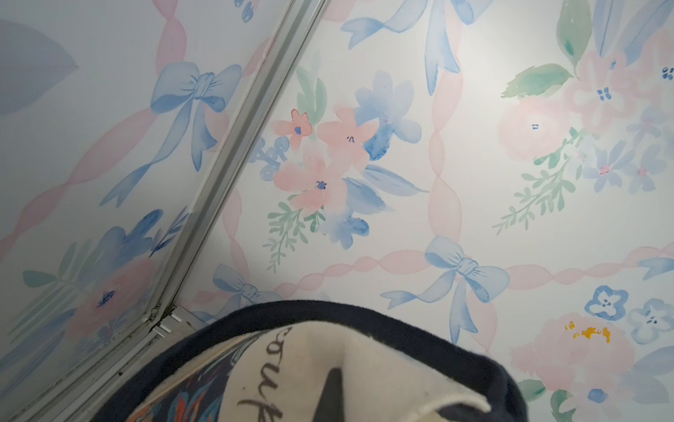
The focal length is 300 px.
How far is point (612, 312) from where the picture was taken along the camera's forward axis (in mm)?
475

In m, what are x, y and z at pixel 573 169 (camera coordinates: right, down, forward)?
(0.347, -0.057, 0.431)

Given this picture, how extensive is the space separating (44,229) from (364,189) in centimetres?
36.5

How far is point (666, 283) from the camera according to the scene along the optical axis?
17.79 inches

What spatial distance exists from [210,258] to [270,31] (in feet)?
1.207

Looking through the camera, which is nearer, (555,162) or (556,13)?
(556,13)

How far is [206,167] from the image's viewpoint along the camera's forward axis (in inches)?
17.94

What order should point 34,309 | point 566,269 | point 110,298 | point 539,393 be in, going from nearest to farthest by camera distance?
1. point 34,309
2. point 110,298
3. point 566,269
4. point 539,393

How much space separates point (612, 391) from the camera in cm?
50.8

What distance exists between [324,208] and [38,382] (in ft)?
1.381

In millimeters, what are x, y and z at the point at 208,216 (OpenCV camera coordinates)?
(-209, 8, 499)

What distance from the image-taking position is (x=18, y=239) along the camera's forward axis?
0.765ft

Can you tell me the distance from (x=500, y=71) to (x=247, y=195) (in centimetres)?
41.9

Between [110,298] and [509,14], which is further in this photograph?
[110,298]

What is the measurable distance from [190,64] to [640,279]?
0.674 meters

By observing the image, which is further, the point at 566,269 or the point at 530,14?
the point at 566,269

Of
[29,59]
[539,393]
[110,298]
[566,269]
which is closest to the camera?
[29,59]

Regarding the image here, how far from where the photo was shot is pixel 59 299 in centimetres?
32.5

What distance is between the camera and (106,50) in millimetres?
205

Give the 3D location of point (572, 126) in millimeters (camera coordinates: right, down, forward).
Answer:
(333, -112, 417)

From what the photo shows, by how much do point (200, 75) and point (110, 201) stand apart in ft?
0.484

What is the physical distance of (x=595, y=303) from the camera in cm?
47.6

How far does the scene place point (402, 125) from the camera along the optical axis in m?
0.448
